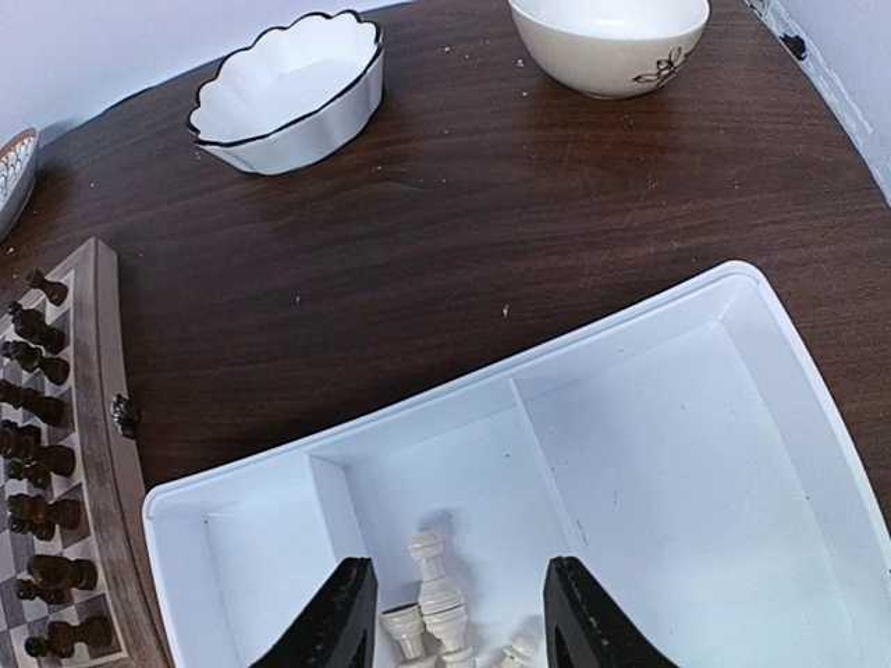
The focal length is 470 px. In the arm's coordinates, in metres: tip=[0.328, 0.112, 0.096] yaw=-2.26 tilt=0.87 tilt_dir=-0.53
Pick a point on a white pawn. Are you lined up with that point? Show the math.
White pawn: at (440, 599)
Spot straight below the gripper: (500, 563)
Gap right in the picture ≈ -0.022 m
Gap up in the picture ≈ -0.014 m
Picture right, in the arm's axes = (cos(yaw), sin(yaw)) = (cos(-2.26), sin(-2.26)) = (-0.636, -0.772)
Picture up, in the arm's axes = (-sin(yaw), cos(yaw)) = (0.772, -0.636)
Move = gap right * picture right + gap up * picture up = -0.022 * (-0.636, -0.772) + (-0.014) * (0.772, -0.636) = (0.003, 0.026) m
Goal = tip + move = (0.328, 0.112) + (0.003, 0.026) = (0.331, 0.138) m
Distance to move = sqrt(0.003^2 + 0.026^2) = 0.026 m
Lined up (within 0.02 m)? 0.026 >= 0.02, so no
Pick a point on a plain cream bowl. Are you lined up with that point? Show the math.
Plain cream bowl: at (614, 49)
Spot straight below the gripper: (500, 563)
Gap right in the picture ≈ 0.079 m
Gap up in the picture ≈ 0.220 m
Picture right, in the arm's axes = (cos(yaw), sin(yaw)) = (cos(-2.26), sin(-2.26)) = (-0.636, -0.772)
Picture up, in the arm's axes = (-sin(yaw), cos(yaw)) = (0.772, -0.636)
Move = gap right * picture right + gap up * picture up = 0.079 * (-0.636, -0.772) + 0.220 * (0.772, -0.636) = (0.120, -0.201) m
Goal = tip + move = (0.328, 0.112) + (0.120, -0.201) = (0.448, -0.089) m
Distance to move = sqrt(0.120^2 + (-0.201)^2) = 0.234 m
Lined up (within 0.02 m)? 0.234 >= 0.02, so no
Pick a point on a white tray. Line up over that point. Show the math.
White tray: at (666, 444)
Spot straight below the gripper: (500, 563)
Gap right in the picture ≈ 0.069 m
Gap up in the picture ≈ 0.042 m
Picture right, in the arm's axes = (cos(yaw), sin(yaw)) = (cos(-2.26), sin(-2.26)) = (-0.636, -0.772)
Picture up, in the arm's axes = (-sin(yaw), cos(yaw)) = (0.772, -0.636)
Move = gap right * picture right + gap up * picture up = 0.069 * (-0.636, -0.772) + 0.042 * (0.772, -0.636) = (-0.011, -0.080) m
Goal = tip + move = (0.328, 0.112) + (-0.011, -0.080) = (0.317, 0.032) m
Distance to move = sqrt((-0.011)^2 + (-0.080)^2) = 0.081 m
Lined up already (within 0.02 m)? 0.081 >= 0.02, so no
